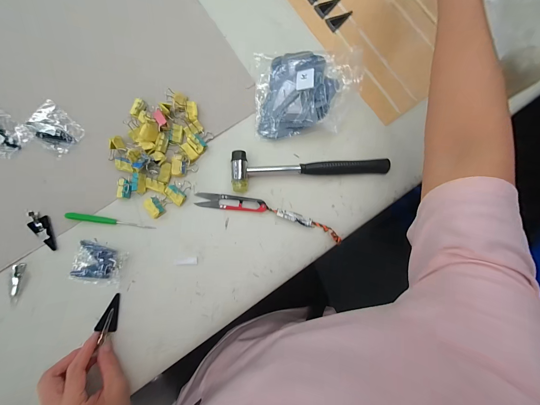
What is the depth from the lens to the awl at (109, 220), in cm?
33.7
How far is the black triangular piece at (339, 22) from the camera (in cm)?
38.7
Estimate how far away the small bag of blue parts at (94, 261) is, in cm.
33.3
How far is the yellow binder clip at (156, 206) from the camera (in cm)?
34.2
